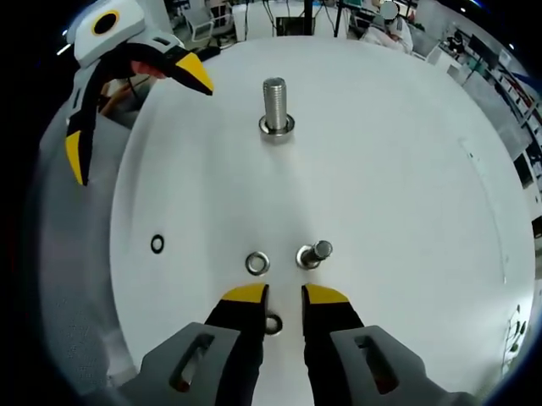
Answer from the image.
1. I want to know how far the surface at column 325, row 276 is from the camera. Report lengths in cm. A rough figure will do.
13 centimeters
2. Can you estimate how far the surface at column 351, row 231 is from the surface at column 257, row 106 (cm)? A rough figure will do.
18 centimeters
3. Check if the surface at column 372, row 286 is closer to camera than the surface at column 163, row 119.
yep
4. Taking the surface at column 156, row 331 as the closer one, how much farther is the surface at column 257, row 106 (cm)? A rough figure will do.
9 centimeters
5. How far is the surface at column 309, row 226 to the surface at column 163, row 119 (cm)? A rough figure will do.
25 centimeters
